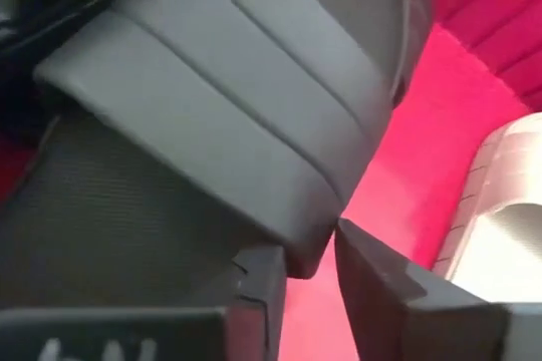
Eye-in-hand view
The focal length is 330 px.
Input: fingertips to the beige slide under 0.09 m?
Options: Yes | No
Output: No
